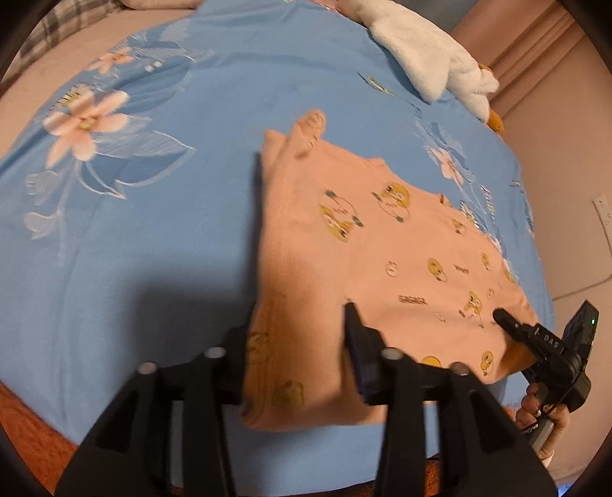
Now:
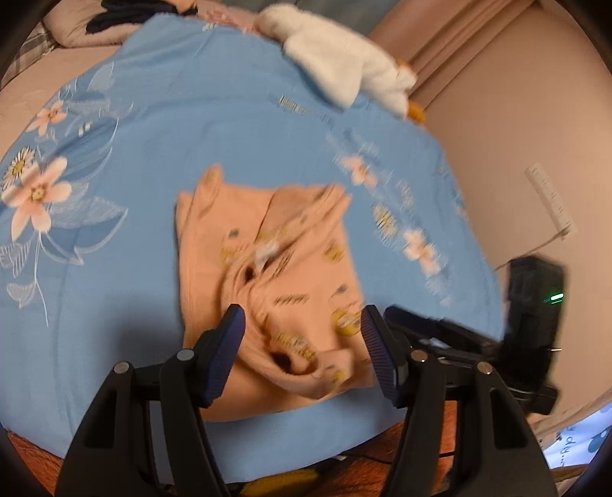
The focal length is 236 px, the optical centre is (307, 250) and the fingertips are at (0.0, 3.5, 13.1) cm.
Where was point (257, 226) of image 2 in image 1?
[355, 191]
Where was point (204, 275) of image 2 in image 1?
[298, 225]
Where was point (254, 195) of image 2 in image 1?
[349, 158]
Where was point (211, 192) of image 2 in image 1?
[309, 137]
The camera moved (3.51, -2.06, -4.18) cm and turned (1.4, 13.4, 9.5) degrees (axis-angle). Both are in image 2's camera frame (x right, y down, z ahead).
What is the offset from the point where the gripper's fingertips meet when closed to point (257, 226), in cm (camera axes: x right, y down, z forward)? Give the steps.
Match in image 1: (355, 191)
Lens distortion: too large to triangulate
Estimated depth ≈ 23.5 cm
Right of the camera = (x − centre x) × depth / focal length = (257 − 307) × 23.5 / 236 = -5.0 cm
Down from the camera = (y − centre y) × depth / focal length = (226 − 250) × 23.5 / 236 = -2.4 cm
Offset = (right, down, depth) − fingertips = (-5.0, -2.4, 23.5) − (0.0, 3.5, 13.1) = (-5.0, -5.9, 10.4) cm
Between the fingers? no
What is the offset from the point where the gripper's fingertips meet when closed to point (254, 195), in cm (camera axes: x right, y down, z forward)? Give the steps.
Match in image 1: (349, 158)
Lens distortion: too large to triangulate
Estimated depth ≈ 25.0 cm
Right of the camera ≈ -5.8 cm
Down from the camera ≈ -6.0 cm
Offset = (right, down, depth) − fingertips = (-5.8, -6.0, 25.0) − (0.0, 3.5, 13.1) = (-5.8, -9.5, 11.9) cm
Between the fingers? no
